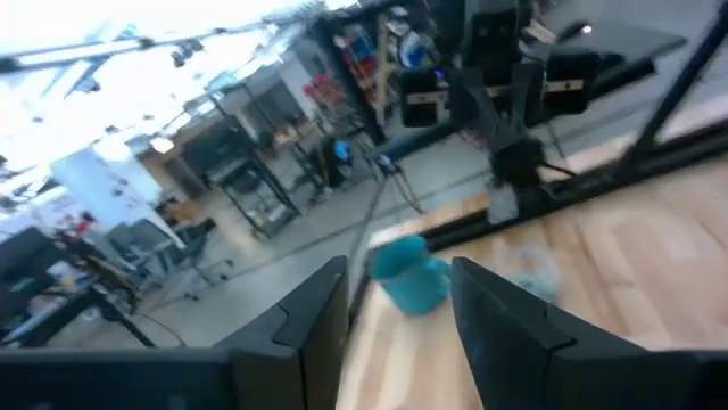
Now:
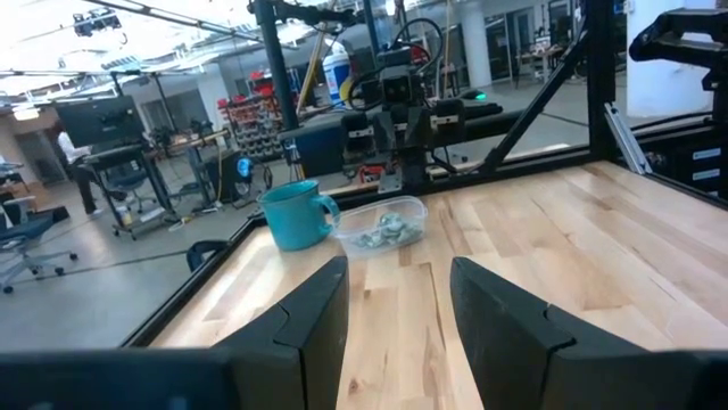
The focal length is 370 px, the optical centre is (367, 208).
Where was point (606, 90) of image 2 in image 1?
out of view
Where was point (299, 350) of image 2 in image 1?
on the gripper
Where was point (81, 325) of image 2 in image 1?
hidden
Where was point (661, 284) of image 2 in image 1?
out of view
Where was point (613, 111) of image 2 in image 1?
out of view
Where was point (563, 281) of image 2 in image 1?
out of view
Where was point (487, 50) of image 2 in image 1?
out of view
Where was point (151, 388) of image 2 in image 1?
on the gripper
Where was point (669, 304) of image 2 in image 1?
out of view
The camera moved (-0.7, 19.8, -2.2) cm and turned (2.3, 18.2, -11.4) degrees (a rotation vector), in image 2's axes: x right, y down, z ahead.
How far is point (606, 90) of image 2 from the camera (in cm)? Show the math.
Same point in image 1: out of view, so can't triangulate
Depth: about 63.2 cm
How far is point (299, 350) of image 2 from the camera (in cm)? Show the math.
Same point in image 1: it moves with the camera, so can't triangulate
Depth: about 5.8 cm
